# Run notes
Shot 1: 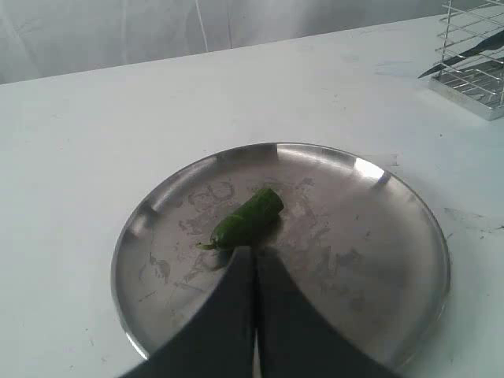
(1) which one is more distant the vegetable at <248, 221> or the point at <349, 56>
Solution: The point at <349, 56>
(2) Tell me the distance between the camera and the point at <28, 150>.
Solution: 47.5cm
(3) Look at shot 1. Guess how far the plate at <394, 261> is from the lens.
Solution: 29.3cm
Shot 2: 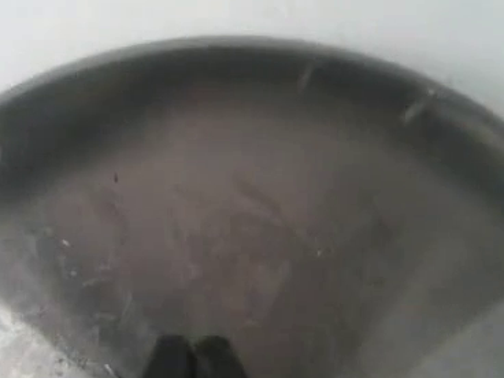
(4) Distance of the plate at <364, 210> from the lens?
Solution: 19.3cm
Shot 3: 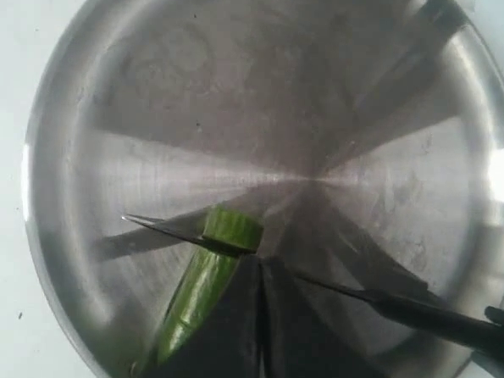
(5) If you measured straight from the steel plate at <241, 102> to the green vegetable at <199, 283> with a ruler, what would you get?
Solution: 9.0cm
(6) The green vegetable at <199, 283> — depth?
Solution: 17.4cm
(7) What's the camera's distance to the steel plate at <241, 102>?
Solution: 20.6cm
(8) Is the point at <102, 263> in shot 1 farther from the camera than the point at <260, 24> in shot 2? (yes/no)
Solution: Yes
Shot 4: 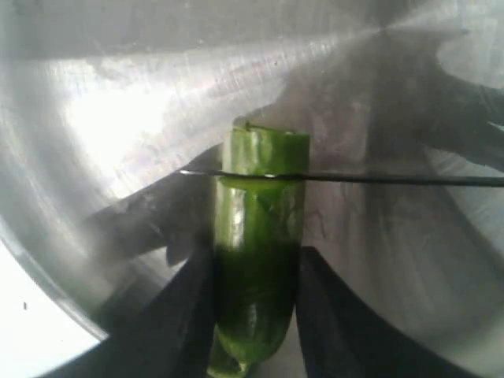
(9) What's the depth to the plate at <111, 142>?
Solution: 11.8cm
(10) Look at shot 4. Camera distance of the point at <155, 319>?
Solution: 7.7cm
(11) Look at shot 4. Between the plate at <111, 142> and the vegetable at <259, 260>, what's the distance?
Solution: 5.7cm
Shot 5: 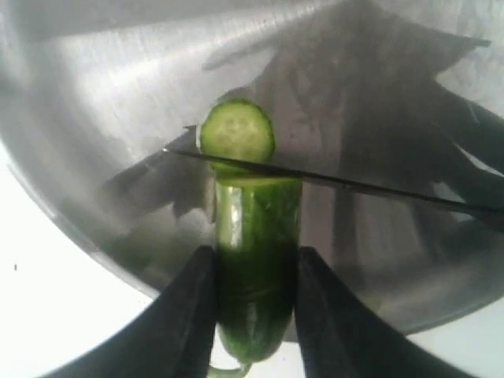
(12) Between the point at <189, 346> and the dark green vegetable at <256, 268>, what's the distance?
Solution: 3.3cm
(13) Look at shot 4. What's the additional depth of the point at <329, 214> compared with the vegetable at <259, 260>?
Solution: 2.7cm
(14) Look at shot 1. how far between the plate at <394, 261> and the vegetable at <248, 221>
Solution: 11.5cm
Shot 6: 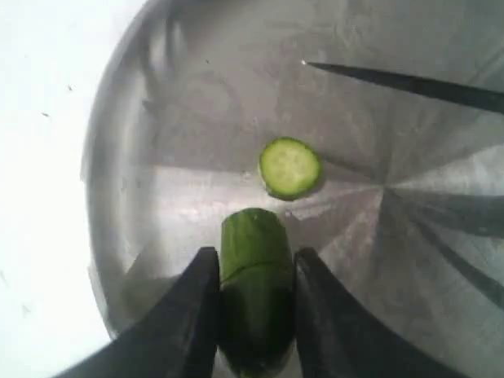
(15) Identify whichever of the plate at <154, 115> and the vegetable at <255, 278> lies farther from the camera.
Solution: The plate
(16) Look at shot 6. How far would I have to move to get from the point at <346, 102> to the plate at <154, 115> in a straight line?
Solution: 8.9cm
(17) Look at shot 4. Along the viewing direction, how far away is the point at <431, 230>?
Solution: 13.1cm
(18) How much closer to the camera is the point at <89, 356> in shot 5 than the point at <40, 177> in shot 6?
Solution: 10.8cm
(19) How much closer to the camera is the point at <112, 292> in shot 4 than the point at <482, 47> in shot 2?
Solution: 10.0cm
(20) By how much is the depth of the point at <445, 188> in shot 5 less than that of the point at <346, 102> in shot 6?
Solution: 3.6cm
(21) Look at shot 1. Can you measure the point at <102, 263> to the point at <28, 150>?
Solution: 24.1cm
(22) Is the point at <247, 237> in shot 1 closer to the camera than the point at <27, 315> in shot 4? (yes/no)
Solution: No
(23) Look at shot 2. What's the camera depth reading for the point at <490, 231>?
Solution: 19.7cm
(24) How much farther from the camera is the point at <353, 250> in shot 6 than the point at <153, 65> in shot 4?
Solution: 6.1cm
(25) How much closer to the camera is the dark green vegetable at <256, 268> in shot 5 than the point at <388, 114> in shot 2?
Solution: 9.7cm
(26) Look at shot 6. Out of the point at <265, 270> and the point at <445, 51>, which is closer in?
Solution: The point at <265, 270>
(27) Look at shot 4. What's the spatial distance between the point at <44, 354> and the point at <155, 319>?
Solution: 7.0cm
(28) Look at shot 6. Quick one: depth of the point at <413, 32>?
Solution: 19.5cm
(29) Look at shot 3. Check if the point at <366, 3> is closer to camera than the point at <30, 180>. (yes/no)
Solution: No
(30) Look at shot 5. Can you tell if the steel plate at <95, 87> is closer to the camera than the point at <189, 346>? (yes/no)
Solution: No
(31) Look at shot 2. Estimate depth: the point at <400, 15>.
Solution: 22.0cm
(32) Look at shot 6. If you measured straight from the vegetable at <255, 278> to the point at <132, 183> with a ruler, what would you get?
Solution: 9.0cm
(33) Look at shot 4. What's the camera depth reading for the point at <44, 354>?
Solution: 12.3cm
